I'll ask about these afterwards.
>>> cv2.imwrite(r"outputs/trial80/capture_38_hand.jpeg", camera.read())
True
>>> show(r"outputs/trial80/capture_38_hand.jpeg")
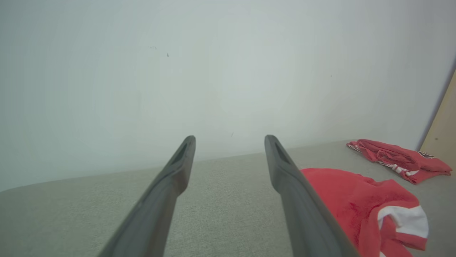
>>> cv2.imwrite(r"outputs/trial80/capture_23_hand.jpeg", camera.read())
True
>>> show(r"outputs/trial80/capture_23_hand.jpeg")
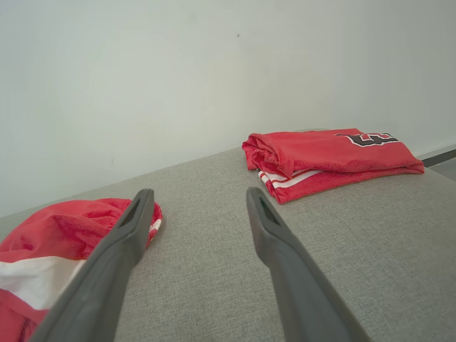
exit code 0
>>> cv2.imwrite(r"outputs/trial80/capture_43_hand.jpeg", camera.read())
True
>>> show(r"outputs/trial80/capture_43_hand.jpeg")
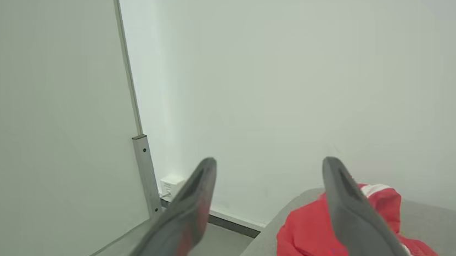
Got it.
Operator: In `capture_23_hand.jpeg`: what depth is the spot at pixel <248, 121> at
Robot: about 628 mm
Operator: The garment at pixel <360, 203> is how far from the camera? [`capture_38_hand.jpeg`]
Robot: about 213 mm
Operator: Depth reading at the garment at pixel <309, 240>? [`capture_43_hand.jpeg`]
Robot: about 321 mm
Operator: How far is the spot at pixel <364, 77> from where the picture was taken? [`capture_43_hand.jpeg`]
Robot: about 582 mm
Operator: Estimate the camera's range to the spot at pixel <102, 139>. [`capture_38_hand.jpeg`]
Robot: about 471 mm
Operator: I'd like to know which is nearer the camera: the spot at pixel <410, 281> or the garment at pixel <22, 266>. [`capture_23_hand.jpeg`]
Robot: the garment at pixel <22, 266>
